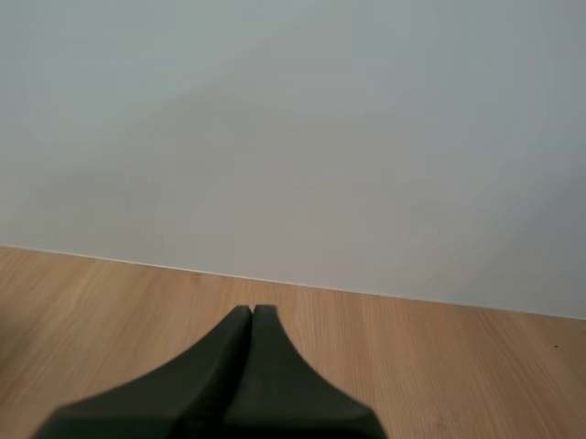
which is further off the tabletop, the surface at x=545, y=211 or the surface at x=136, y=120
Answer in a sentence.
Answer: The surface at x=136, y=120 is higher.
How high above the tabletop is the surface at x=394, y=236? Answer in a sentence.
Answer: Its height is 93 millimetres.
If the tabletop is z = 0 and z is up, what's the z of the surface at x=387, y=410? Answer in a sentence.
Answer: Its height is 0 millimetres.
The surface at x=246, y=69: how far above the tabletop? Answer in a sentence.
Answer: Its height is 254 millimetres.
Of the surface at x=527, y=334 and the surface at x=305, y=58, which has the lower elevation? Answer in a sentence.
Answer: The surface at x=527, y=334 is lower.
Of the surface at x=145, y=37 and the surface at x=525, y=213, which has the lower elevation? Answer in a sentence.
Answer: The surface at x=525, y=213 is lower.
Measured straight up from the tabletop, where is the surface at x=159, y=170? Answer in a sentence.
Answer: It's 138 millimetres up.
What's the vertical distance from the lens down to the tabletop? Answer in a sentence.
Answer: It's 312 millimetres up.
